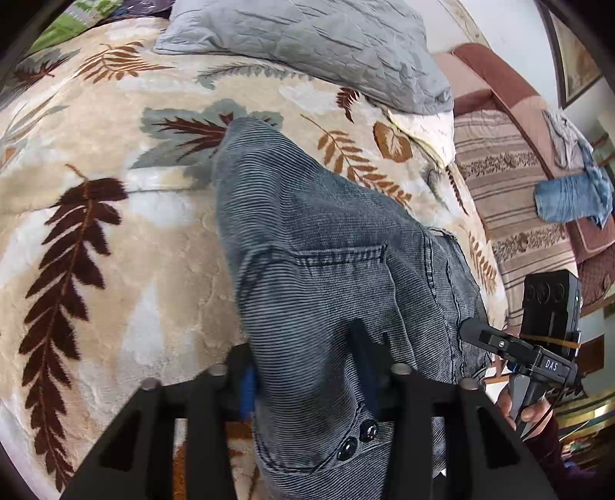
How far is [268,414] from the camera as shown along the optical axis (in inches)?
3.34

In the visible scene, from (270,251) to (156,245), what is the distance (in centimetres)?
7.7

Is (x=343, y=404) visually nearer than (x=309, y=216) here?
Yes

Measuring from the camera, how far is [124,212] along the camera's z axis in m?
0.113

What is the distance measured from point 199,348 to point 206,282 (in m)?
0.039

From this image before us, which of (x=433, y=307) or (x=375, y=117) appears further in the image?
(x=375, y=117)

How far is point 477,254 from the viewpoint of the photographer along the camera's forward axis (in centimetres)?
41.2

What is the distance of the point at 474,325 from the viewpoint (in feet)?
0.479

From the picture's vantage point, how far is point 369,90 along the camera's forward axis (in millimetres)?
389

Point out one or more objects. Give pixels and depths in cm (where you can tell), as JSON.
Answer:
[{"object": "corduroy pants", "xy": [330, 277], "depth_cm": 12.0}, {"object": "grey pillow", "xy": [315, 46]}]

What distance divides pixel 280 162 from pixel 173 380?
0.130m

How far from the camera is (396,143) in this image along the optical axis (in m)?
0.406

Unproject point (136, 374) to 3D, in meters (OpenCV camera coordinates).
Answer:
(-0.087, 0.056, 0.087)

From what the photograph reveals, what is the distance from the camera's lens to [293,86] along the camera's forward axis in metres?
0.287

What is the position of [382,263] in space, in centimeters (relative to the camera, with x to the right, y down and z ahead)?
(4.7, -0.1, 14.0)

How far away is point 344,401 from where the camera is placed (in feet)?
0.320

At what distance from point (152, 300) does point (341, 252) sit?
0.108 meters

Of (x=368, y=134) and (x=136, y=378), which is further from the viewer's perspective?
(x=368, y=134)
